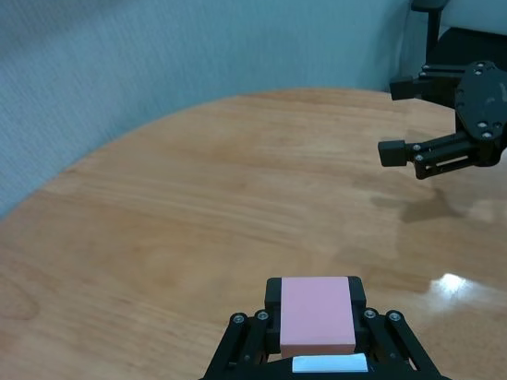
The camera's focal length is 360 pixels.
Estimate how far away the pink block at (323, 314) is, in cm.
14.4
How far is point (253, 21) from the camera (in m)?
0.567
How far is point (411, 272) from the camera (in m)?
0.274
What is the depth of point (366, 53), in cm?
101.2
